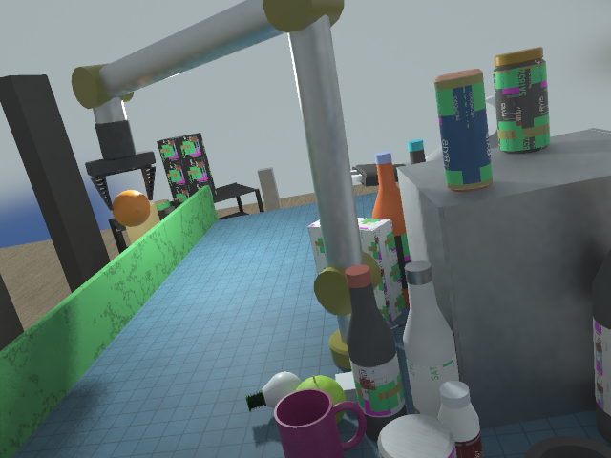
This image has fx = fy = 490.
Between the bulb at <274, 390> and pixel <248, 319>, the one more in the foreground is the bulb at <274, 390>.
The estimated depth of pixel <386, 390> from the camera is 60.9 centimeters.
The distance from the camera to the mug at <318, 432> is 55.5 centimeters.
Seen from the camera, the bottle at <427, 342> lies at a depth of 56.8 centimeters.
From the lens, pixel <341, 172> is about 71.8 centimeters away.
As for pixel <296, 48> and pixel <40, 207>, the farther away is pixel <40, 207>.
